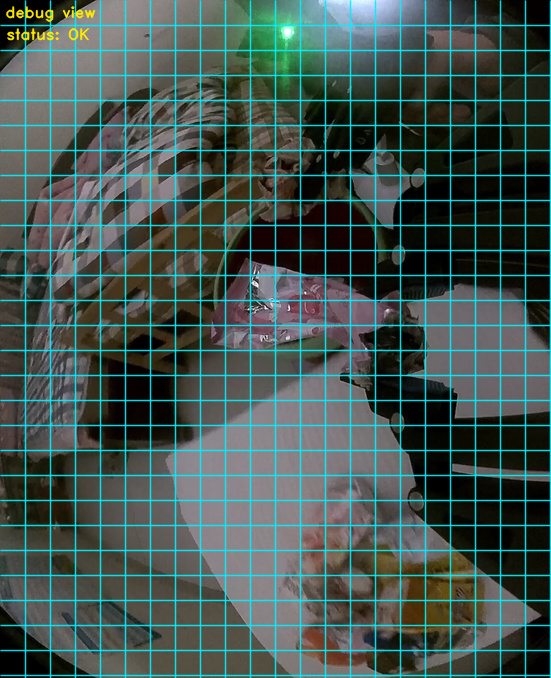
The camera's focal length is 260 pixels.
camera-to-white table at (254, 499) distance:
28.1 centimetres
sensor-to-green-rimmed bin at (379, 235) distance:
26.7 centimetres
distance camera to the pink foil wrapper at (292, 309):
14.9 centimetres
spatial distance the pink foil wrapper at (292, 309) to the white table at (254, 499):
25.9 centimetres
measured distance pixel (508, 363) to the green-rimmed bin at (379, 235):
20.2 centimetres
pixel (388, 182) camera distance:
54.2 centimetres
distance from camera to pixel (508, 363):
19.7 centimetres
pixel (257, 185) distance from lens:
34.2 centimetres
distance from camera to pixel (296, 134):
52.7 centimetres
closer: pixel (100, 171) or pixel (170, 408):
pixel (170, 408)
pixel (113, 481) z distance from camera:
110.8 centimetres
